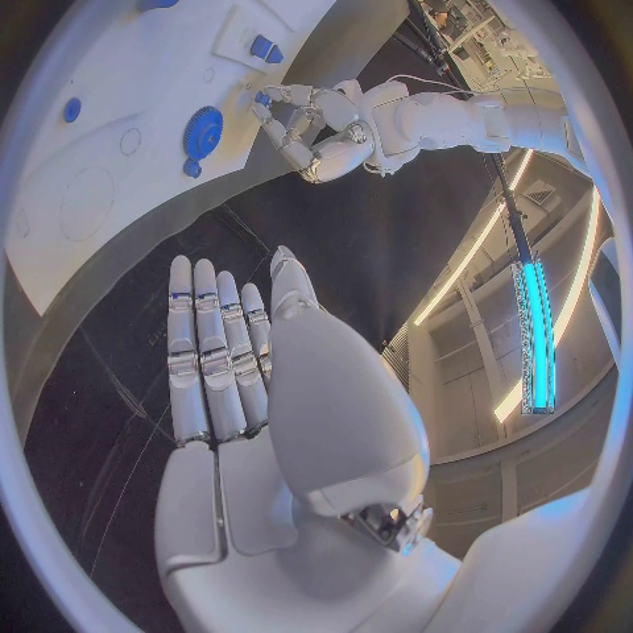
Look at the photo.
Input: Can you tell how far the point at [244, 212] is from the camera?
1: 0.83 m 2: 1.77 m 3: 8.05 m 4: 3.78 m
Output: 1
Input: Give me the direct distance from the point at [207, 249] to the blue disc seen at [203, 133].
1: 0.40 m 2: 2.56 m 3: 1.38 m 4: 0.74 m
Output: 4
Input: If I drew a straight line from the point at [244, 212] to the point at [340, 203], how long would it be?
1: 0.73 m 2: 0.49 m
Output: 2
Input: From this vantage point, how far off is the blue disc seen at [203, 133]?
1: 0.66 m 2: 0.32 m 3: 0.15 m
Output: 3
Input: depth of the point at [154, 260]
1: 0.86 m 2: 0.61 m
Output: 2
Input: Any idea how far the point at [470, 293] is from the point at [334, 190]?
1: 5.21 m 2: 0.66 m 3: 1.31 m 4: 2.61 m
Output: 4
Input: In this picture, how far from the camera is the point at [368, 178]?
1: 0.75 m 2: 2.55 m 3: 1.38 m 4: 4.71 m
Output: 1
